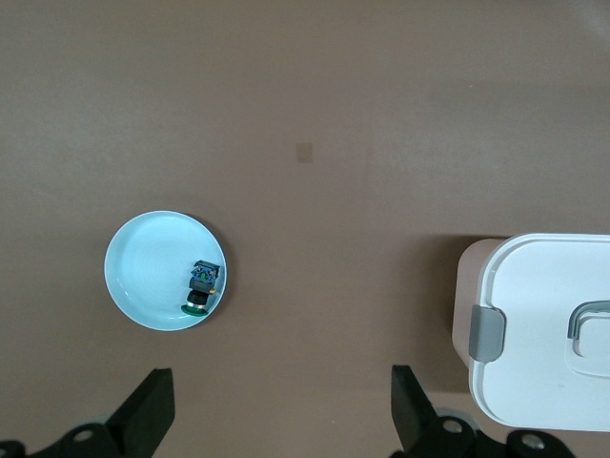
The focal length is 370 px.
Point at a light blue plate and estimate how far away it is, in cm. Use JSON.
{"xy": [153, 252], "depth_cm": 57.0}
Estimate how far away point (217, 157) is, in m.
0.56
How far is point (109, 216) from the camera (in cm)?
56.8
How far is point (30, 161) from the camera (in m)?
0.56
